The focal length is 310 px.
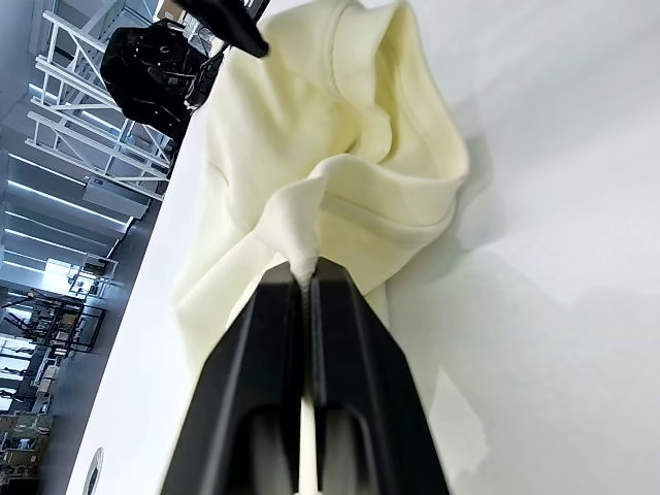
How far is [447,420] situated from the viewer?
0.323ft

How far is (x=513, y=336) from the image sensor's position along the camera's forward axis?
0.307 ft

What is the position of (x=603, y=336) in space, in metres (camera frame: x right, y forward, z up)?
(0.068, 0.077, -0.019)

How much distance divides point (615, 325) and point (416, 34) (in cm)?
12.4

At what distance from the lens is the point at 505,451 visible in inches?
3.29

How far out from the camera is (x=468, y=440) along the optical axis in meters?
0.091

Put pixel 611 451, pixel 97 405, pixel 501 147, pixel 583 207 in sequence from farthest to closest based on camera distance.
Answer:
pixel 97 405
pixel 501 147
pixel 583 207
pixel 611 451

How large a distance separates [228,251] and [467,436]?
11.9 cm

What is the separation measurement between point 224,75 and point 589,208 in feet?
0.524

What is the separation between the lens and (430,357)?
0.366ft

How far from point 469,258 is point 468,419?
5.4cm

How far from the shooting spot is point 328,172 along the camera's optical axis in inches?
3.93

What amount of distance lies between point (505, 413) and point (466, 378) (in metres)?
0.014

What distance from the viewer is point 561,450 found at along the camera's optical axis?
0.246ft

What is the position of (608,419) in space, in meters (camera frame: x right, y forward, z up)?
(0.064, 0.071, -0.036)

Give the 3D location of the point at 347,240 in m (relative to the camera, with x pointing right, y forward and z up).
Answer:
(0.007, 0.116, 0.007)

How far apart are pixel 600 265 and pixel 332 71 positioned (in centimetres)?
12.6

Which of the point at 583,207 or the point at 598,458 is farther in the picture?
the point at 583,207

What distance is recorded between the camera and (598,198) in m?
0.090

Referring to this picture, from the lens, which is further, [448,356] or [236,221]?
[236,221]

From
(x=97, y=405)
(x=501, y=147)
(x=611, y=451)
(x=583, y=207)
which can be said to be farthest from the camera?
(x=97, y=405)

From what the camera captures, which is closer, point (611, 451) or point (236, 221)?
point (611, 451)

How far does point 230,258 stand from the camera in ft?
0.473
